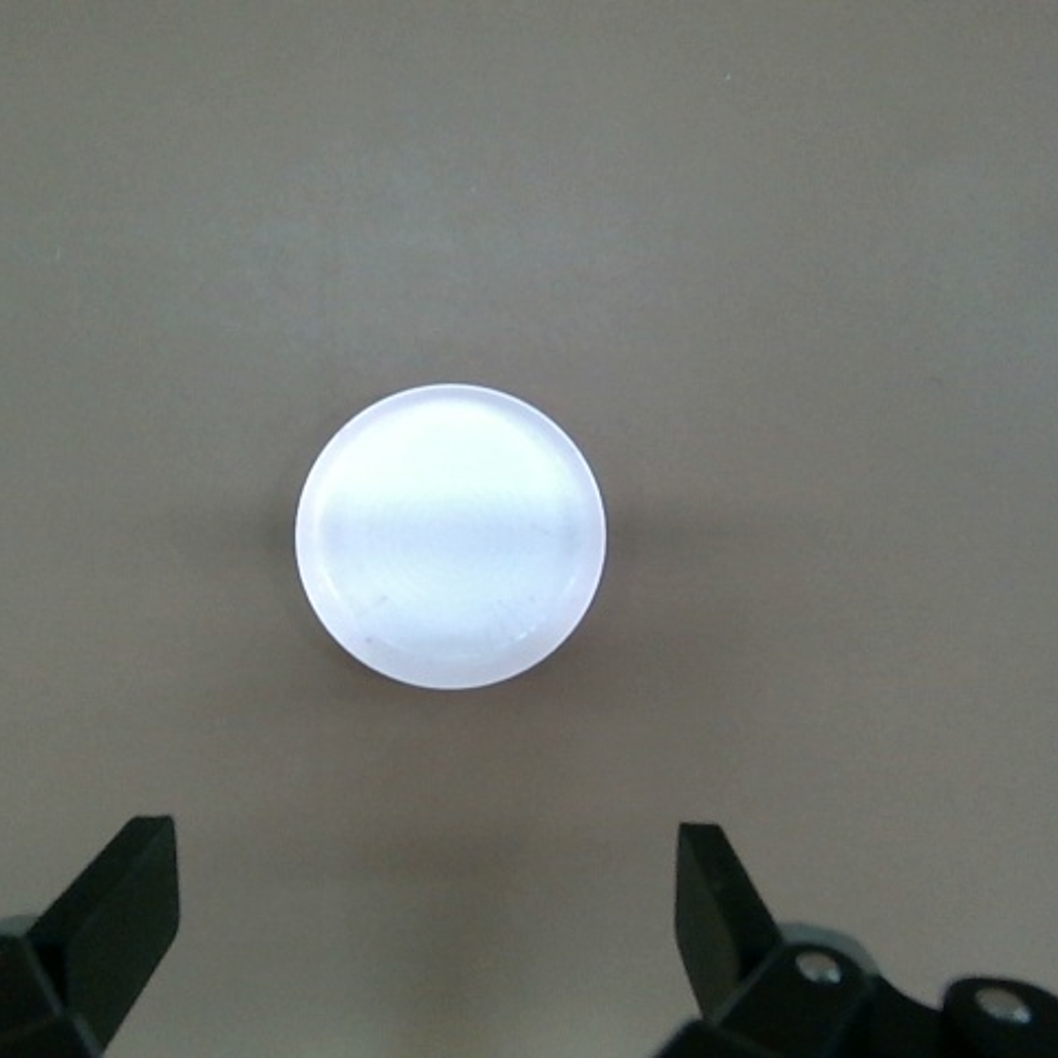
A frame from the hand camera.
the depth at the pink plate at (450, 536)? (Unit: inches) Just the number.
20.7

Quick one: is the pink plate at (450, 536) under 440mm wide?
yes

